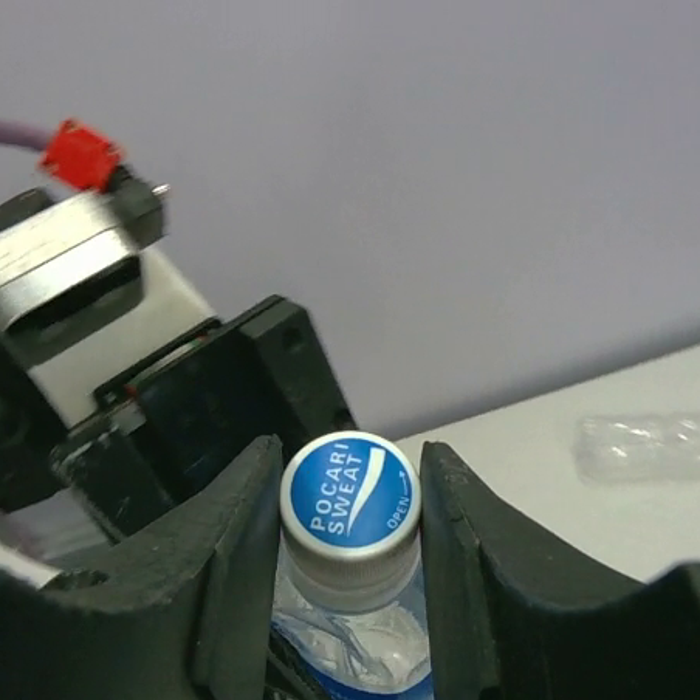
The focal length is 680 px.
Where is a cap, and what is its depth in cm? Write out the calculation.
Location: (352, 504)
Endpoints: (350, 431), (350, 610)
Size in pixels = 610 - 431 = 179 px
Real size ≈ 3.8 cm
Distance from the camera = focal length × real size / size in pixels = 680 × 3.8 / 179 = 14.4 cm
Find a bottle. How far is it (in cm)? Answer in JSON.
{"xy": [666, 445], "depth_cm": 77.4}
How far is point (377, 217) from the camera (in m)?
0.65
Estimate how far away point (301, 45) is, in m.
0.53
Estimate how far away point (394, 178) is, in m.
0.62
